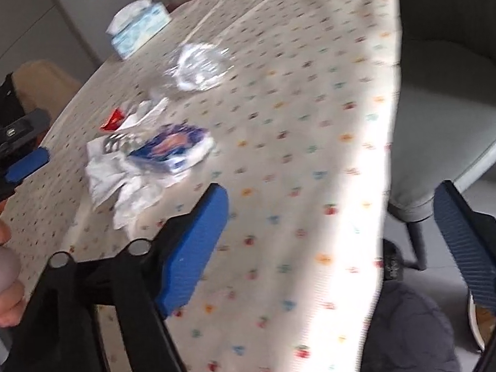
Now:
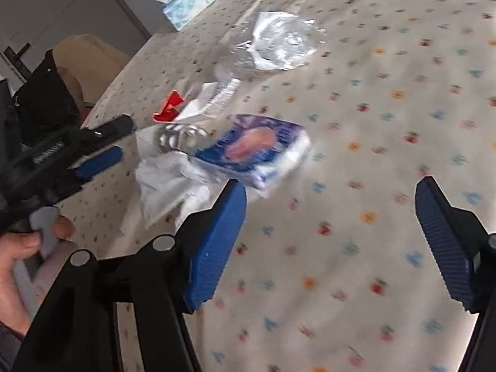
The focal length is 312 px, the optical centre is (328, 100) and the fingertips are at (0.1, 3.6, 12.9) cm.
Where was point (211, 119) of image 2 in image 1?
[146, 131]
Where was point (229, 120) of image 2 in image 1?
[157, 129]
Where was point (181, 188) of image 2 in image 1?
[120, 178]
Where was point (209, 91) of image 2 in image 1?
[144, 108]
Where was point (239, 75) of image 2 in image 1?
[168, 95]
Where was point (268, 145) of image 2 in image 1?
[182, 144]
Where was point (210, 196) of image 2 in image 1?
[141, 184]
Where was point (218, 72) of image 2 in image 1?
[152, 93]
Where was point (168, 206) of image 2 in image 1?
[110, 192]
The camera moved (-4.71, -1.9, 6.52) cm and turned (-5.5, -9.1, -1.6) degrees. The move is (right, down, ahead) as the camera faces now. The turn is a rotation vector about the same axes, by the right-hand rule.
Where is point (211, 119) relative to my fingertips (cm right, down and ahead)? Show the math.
Same point in image 1: (146, 131)
Lens distortion: too large to triangulate
Estimated depth ~ 25.9 cm
Right of the camera ~ -10.3 cm
Down from the camera ~ 1.7 cm
From the fingertips = (right, down, depth) - fingertips = (-10.3, 1.7, 25.9) - (0.1, 3.6, 12.9) = (-10.4, -1.9, 13.0) cm
Would closing now pinch that exact spot? no
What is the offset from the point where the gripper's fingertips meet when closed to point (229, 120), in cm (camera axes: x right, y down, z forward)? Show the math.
Same point in image 1: (157, 129)
Lens distortion: too large to triangulate
Estimated depth ~ 25.5 cm
Right of the camera ~ -8.4 cm
Down from the camera ~ 1.7 cm
From the fingertips = (right, down, depth) - fingertips = (-8.4, 1.7, 25.5) - (0.1, 3.6, 12.9) = (-8.5, -1.9, 12.6) cm
Would closing now pinch that exact spot? no
